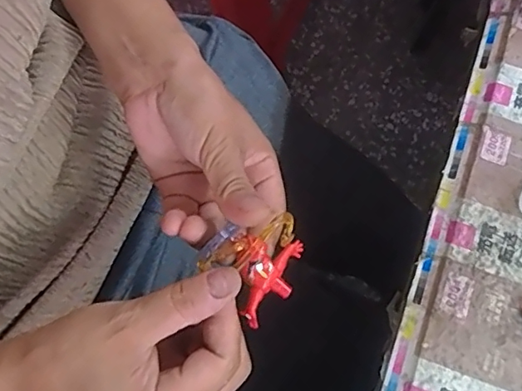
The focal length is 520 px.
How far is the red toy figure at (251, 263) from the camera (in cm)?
28.0
